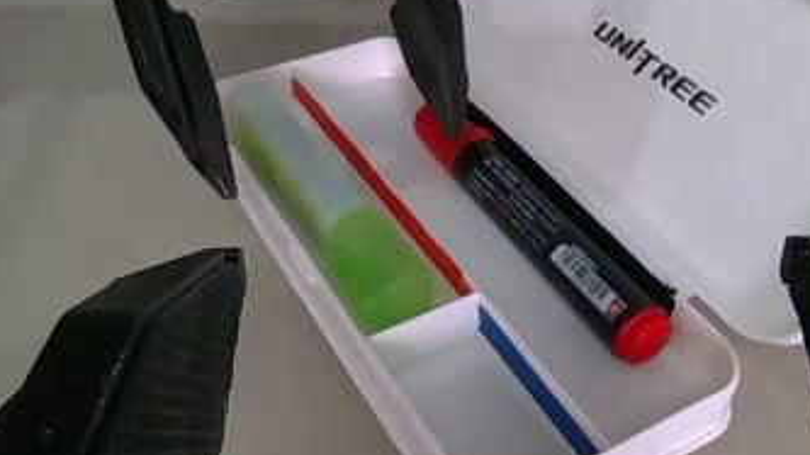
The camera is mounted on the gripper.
Tell me the width of the lime-green highlighter in the real world. Answer in a sentence. -> The span of the lime-green highlighter from edge to edge is 25 millimetres.
How far does the camera sit from the lime-green highlighter? Answer in a sentence. -> Along the camera's viewing axis, the lime-green highlighter is 288 millimetres out.
